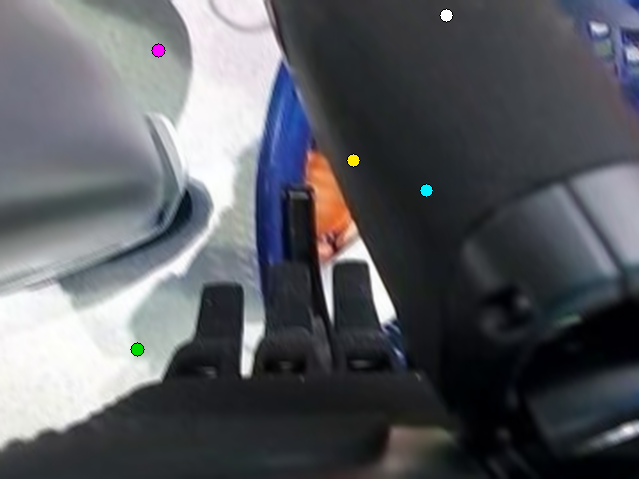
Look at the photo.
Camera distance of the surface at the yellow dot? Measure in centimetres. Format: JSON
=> {"answer_cm": 7.1}
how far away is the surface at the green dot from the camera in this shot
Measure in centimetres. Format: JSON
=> {"answer_cm": 56.4}
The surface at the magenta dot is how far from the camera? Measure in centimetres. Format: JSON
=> {"answer_cm": 55.0}
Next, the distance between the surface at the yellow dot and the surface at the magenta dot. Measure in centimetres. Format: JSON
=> {"answer_cm": 53.8}
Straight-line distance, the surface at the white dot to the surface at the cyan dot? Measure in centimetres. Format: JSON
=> {"answer_cm": 2.2}
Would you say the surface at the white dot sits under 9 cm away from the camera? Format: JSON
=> {"answer": true}
